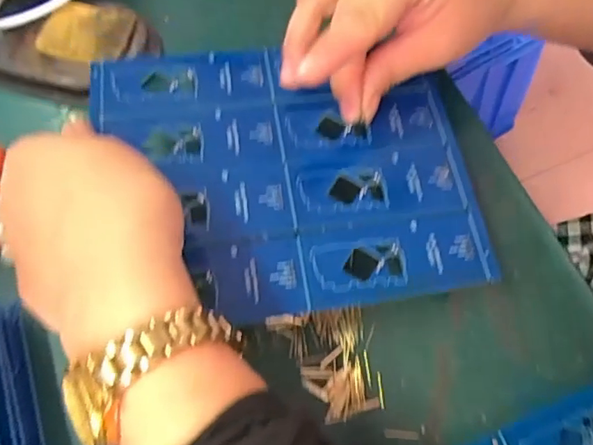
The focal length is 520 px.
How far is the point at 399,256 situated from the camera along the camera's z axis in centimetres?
25.1

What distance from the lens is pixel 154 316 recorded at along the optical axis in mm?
165

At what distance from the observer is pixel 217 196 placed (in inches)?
10.32

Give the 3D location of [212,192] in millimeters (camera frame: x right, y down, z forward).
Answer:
(-40, -14, 263)

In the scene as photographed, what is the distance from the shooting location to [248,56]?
0.31 meters

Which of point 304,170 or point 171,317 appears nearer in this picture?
point 171,317

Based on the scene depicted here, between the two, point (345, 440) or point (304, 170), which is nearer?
point (345, 440)

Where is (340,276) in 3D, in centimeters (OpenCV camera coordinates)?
(2.1, 2.6, 24.6)

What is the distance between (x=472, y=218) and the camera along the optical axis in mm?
260

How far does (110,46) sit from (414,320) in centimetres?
25.7

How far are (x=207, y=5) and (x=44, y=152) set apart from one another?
0.803ft

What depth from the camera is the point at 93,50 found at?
0.35 meters

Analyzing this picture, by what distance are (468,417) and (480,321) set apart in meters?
0.05

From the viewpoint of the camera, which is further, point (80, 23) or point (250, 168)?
point (80, 23)

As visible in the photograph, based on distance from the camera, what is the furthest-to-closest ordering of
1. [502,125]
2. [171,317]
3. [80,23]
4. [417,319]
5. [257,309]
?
[502,125], [80,23], [417,319], [257,309], [171,317]

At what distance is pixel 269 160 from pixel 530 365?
0.552 feet

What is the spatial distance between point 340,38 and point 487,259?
0.13 m

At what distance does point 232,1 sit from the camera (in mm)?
422

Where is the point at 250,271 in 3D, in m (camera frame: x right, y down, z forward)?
(-0.021, 0.023, 0.246)

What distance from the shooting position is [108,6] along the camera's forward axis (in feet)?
1.18

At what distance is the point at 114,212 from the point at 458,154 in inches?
6.98

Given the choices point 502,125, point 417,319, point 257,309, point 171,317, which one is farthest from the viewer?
point 502,125

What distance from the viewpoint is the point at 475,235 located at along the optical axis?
10.07 inches
